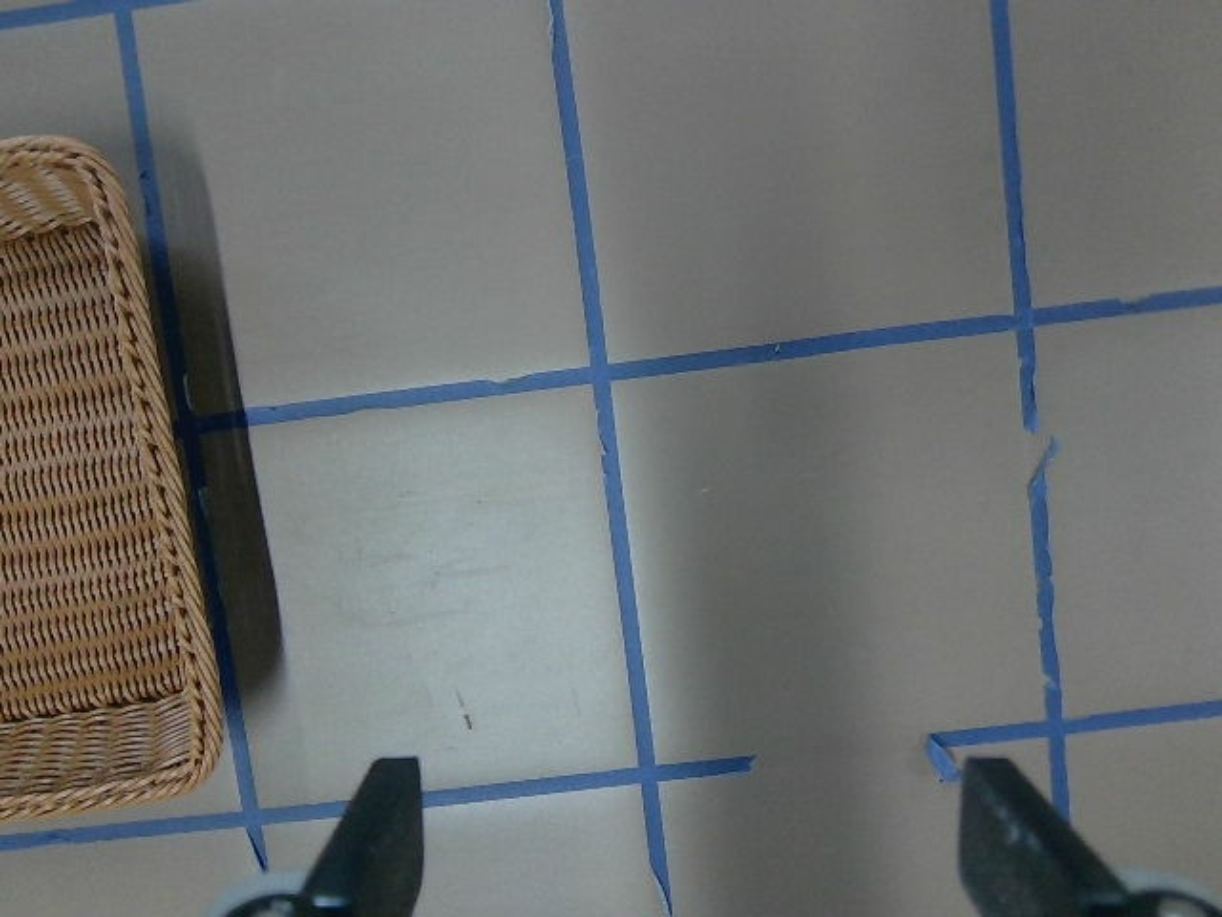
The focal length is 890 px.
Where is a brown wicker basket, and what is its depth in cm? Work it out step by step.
Position in the image: (77, 480)
Endpoints: (111, 169), (111, 805)
Span in the image = 805 - 169 = 636 px
Real span: about 32.3 cm
Depth = focal length * real span / span in the image = 890 * 32.3 / 636 = 45.2 cm
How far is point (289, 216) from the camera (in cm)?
49.8
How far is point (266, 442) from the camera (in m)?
0.510
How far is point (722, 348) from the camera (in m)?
0.501
